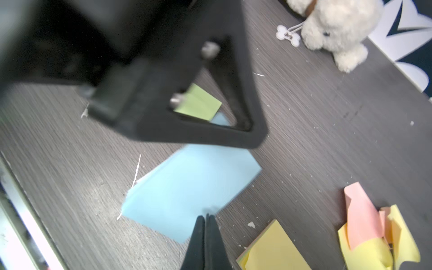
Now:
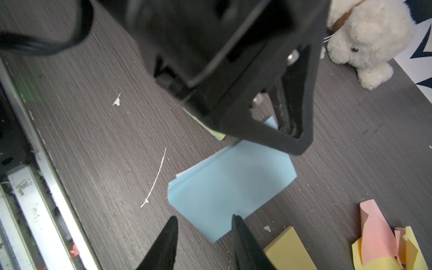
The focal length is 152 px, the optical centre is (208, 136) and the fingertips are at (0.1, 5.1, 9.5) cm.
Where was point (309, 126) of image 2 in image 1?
[260, 117]
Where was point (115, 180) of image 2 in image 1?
[88, 194]
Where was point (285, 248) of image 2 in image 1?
[270, 242]
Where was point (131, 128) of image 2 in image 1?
[102, 139]
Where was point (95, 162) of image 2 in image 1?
[66, 178]
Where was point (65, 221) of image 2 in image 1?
[36, 243]
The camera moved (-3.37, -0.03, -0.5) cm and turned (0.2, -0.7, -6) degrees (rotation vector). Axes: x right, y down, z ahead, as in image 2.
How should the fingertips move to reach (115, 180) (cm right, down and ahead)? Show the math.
Same point in image 1: (88, 194)
Lens distortion: small
Without the rotation = (88, 194) rotated by (-0.2, 0.7, 6) degrees = (85, 181)
Parallax in x = 85 - 115 = -30 px
Pixels from centre = 85 - 208 = -123 px
Depth = (focal length × move right - pixels from centre × move ahead) / parallax = (152 × (-3.37) - (-123) × (-0.5)) / (-30) = (-512.24 - 61.5) / (-30) = -573.74 / (-30) = 19.1 cm
Right of the camera ≈ -11.6 cm
Down from the camera ≈ 5.1 cm
From the fingertips = (right, down, depth) - fingertips = (-11.6, 5.1, 19.1) - (0.1, 5.1, 9.5) = (-11.7, 0.0, 9.6) cm
Between the fingers? no
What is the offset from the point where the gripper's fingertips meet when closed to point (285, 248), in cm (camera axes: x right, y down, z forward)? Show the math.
Same point in image 1: (270, 242)
Lens distortion: small
Without the rotation = (270, 242) rotated by (-0.2, 0.7, 6) degrees = (261, 249)
Parallax in x = 261 - 285 = -24 px
Pixels from centre = 261 - 208 = 53 px
Depth = (focal length × move right - pixels from centre × move ahead) / parallax = (152 × (-3.37) - 53 × (-0.5)) / (-24) = (-512.24 - (-26.5)) / (-24) = -485.74 / (-24) = 20.2 cm
Right of the camera ≈ 10.3 cm
Down from the camera ≈ 13.9 cm
From the fingertips = (right, down, depth) - fingertips = (10.3, 13.9, 20.2) - (0.1, 5.1, 9.5) = (10.2, 8.8, 10.7) cm
Between the fingers? no
